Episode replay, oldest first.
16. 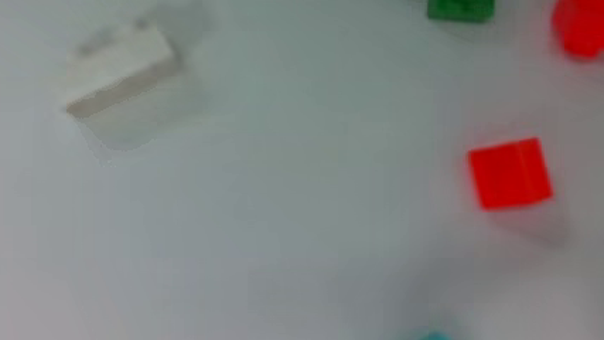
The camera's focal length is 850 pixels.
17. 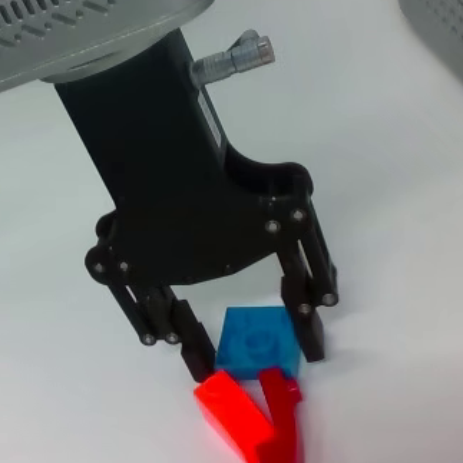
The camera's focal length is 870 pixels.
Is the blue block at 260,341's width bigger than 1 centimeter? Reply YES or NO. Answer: YES
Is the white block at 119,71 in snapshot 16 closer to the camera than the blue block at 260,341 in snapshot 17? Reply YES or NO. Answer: YES
